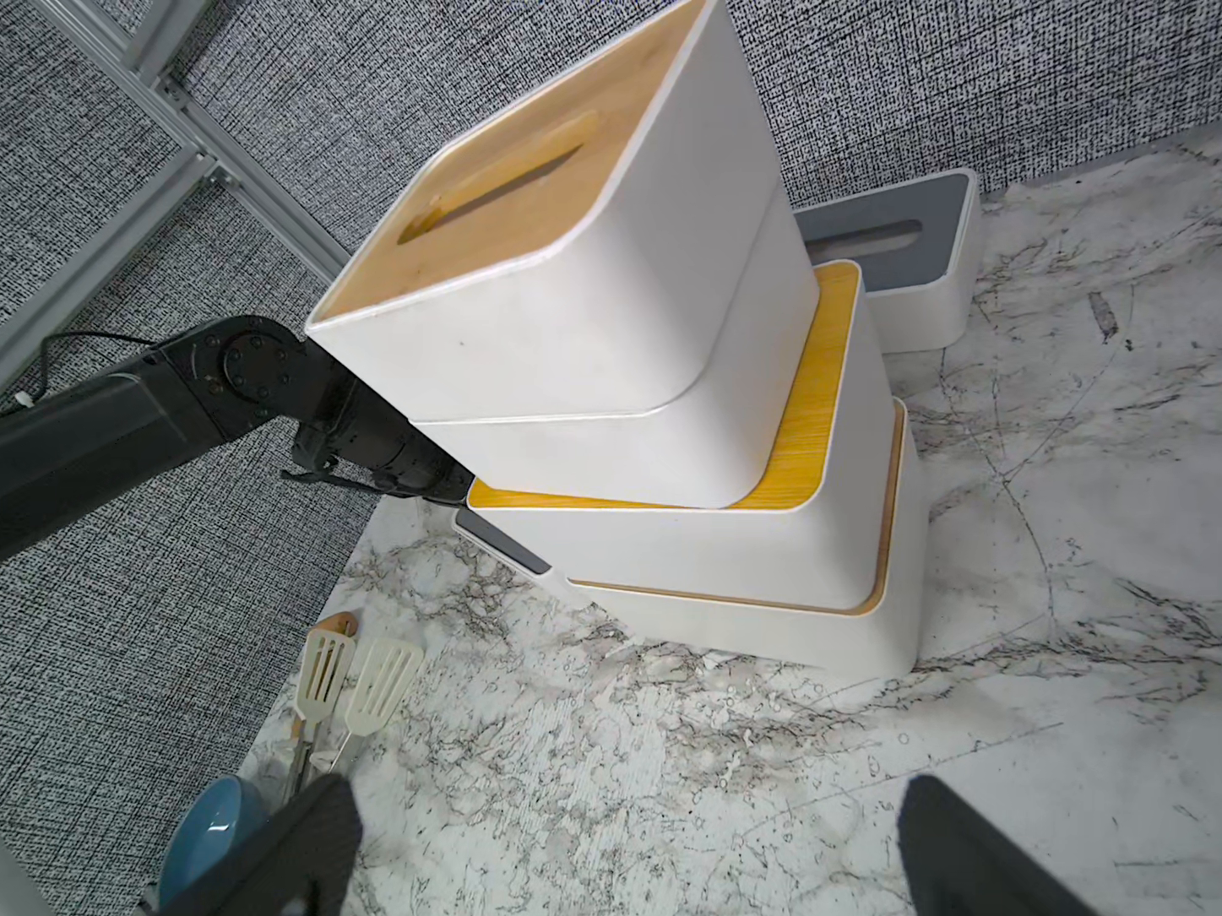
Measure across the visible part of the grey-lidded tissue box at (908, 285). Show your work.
Physical span ≈ 14.4 cm
Opposite edges: (884, 188), (925, 350)
Span in pixels = √((925 − 884)² + (350 − 188)²) = 167 px
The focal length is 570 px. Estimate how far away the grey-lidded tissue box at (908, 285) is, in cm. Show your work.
Distance = focal length × physical span ÷ span in pixels = 570 × 14.4 ÷ 167 = 49.1 cm
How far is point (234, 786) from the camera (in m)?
0.59
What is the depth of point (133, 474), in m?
0.31
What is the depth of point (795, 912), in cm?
31.0
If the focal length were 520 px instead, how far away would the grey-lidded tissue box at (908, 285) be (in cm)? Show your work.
Distance = focal length × physical span ÷ span in pixels = 520 × 14.4 ÷ 167 = 44.8 cm
